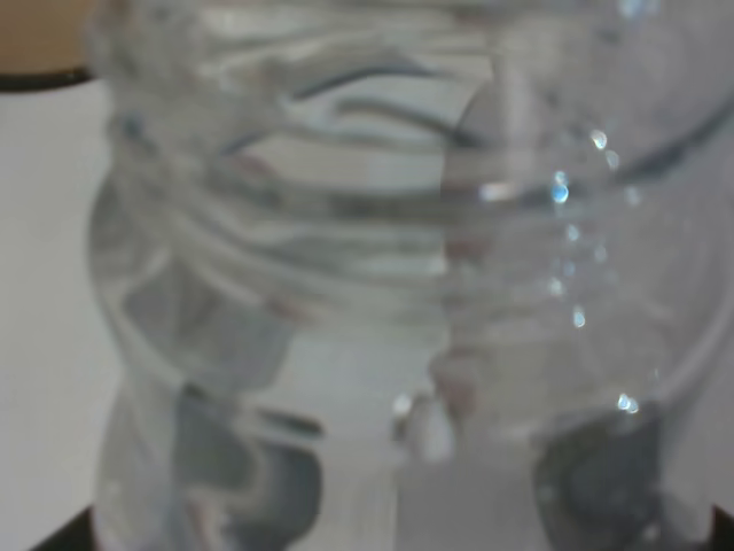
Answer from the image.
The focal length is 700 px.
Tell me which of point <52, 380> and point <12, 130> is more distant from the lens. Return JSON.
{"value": "point <52, 380>"}
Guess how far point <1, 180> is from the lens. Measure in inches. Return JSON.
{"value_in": 7.8}
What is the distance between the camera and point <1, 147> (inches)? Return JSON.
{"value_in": 7.6}
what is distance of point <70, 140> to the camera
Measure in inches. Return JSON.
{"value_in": 8.4}
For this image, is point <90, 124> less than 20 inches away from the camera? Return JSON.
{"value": true}
